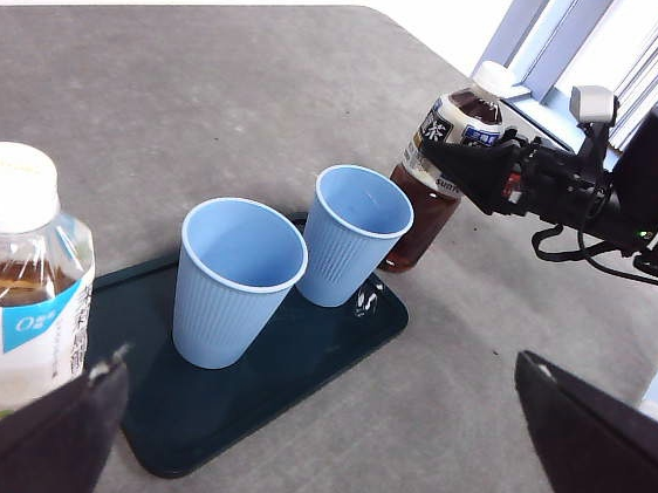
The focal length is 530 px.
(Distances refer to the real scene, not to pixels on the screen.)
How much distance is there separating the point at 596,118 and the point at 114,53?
538 mm

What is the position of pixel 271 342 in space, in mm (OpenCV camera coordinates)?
(-47, 78, 434)

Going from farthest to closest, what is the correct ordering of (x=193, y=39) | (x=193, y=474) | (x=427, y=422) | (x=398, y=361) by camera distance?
(x=193, y=39)
(x=398, y=361)
(x=427, y=422)
(x=193, y=474)

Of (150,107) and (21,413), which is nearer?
(21,413)

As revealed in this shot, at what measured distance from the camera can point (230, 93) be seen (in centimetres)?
68.1

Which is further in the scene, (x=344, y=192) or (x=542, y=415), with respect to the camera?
(x=344, y=192)

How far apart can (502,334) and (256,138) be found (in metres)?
0.35

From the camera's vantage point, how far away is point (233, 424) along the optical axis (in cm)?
37.4

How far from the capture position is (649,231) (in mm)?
418

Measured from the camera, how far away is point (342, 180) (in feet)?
1.49

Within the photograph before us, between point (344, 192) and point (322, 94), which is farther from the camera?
point (322, 94)

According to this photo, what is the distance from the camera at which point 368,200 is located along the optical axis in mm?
468

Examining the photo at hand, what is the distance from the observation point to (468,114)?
0.45 m

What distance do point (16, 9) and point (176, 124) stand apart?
0.836ft

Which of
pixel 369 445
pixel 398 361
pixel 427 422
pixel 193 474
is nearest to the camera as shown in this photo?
pixel 193 474

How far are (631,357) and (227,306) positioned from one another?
19.23 inches

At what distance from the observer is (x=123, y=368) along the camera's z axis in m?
0.12

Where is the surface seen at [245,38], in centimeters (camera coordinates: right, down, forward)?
(-12.7, -31.6, 80.3)

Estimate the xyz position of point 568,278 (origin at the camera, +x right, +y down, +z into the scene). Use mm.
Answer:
(296, 39, 665)

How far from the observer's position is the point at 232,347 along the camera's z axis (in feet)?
1.23

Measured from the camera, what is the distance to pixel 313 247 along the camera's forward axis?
0.44 m

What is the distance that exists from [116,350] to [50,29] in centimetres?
45.2

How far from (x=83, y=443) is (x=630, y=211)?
427 millimetres
